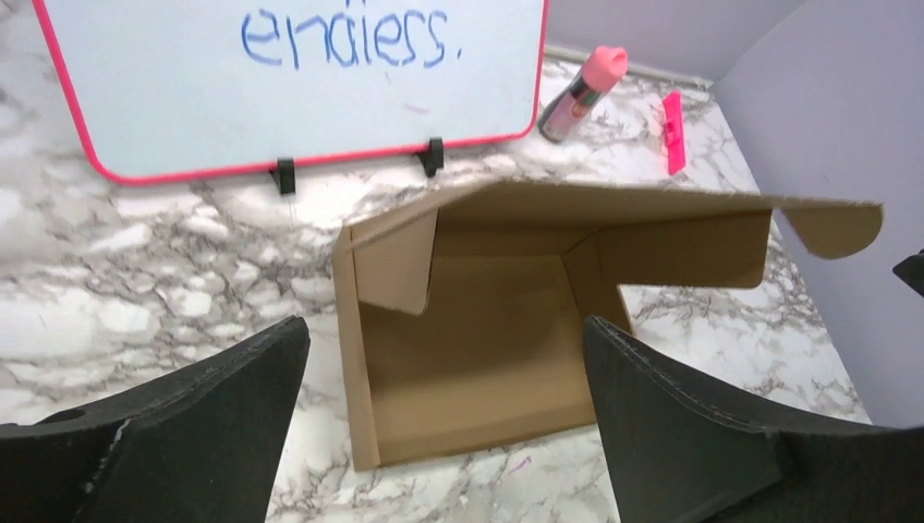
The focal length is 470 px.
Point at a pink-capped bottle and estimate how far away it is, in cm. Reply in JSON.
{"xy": [605, 68], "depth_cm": 50.4}
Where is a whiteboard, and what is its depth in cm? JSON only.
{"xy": [216, 86], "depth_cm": 35.8}
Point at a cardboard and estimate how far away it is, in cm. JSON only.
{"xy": [476, 272], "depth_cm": 47.5}
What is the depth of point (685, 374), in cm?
9.7
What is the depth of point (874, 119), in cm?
66.2
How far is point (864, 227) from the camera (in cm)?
27.6
